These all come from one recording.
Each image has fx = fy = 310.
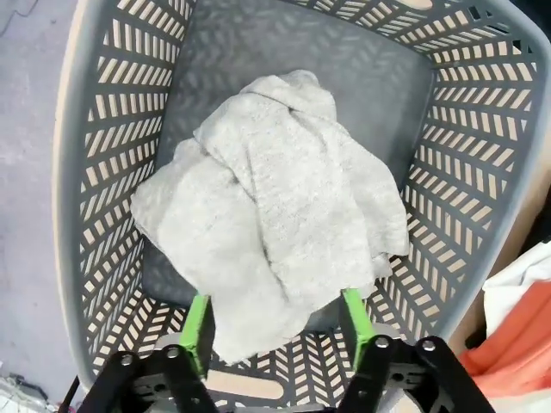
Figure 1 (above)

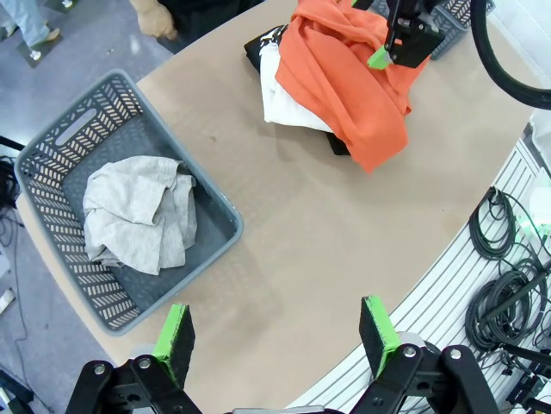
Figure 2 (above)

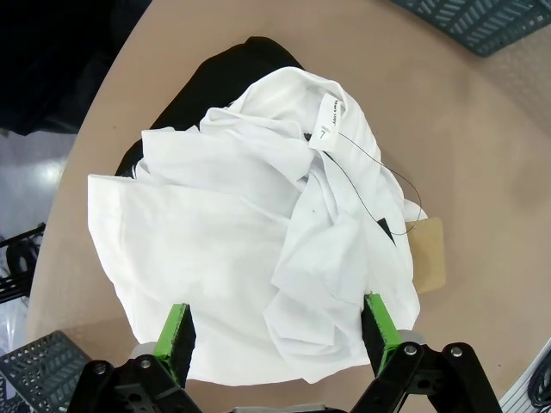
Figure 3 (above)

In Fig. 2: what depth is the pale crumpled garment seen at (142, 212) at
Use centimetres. 39.1
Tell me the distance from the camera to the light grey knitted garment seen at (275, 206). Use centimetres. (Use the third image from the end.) 16.9
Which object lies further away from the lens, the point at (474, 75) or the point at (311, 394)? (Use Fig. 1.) point at (311, 394)
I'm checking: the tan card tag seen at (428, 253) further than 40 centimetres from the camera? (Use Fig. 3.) Nope
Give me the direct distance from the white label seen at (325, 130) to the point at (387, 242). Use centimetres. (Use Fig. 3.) 7.8
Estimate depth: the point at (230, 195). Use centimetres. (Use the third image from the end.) 16.9
